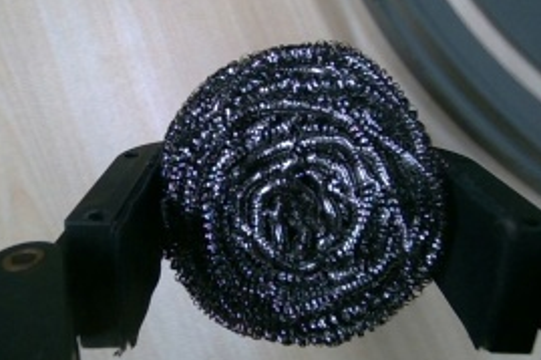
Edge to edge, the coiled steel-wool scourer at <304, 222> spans 4.5 cm.
